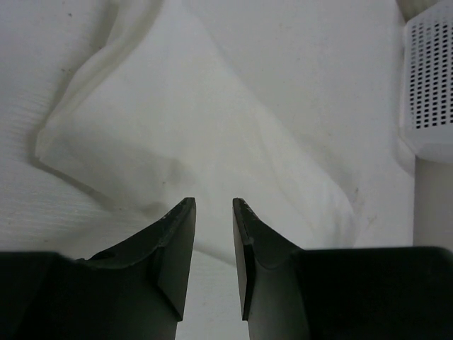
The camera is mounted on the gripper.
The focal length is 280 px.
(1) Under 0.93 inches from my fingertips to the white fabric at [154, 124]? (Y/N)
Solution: N
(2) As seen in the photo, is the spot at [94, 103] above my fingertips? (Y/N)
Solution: Y
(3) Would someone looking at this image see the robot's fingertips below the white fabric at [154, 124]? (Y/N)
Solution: Y
